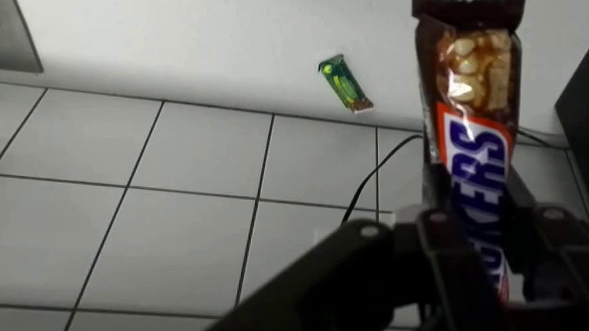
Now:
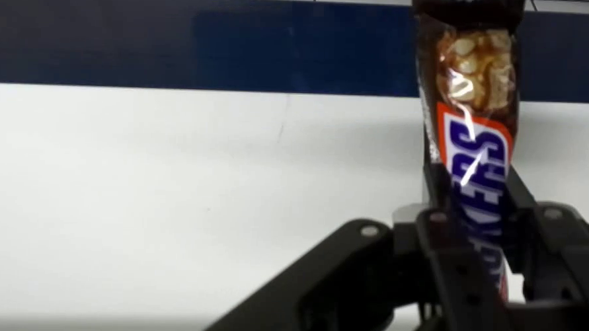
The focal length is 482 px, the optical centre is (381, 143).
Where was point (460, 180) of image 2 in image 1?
moved
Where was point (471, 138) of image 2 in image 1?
moved
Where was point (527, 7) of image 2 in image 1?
hidden
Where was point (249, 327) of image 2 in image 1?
on the gripper
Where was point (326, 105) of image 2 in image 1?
out of view
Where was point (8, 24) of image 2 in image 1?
out of view
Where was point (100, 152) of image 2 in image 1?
out of view
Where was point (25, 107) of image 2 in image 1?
out of view
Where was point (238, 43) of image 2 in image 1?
out of view
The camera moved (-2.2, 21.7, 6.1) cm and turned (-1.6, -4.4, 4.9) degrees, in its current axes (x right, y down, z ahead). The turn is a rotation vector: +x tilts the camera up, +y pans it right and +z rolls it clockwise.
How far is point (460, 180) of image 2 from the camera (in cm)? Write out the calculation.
Match in image 1: it moved, so can't triangulate
Depth by eye ~ 15.0 cm
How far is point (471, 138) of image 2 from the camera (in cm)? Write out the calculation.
Match in image 1: it moved, so can't triangulate
Depth by eye ~ 14.4 cm
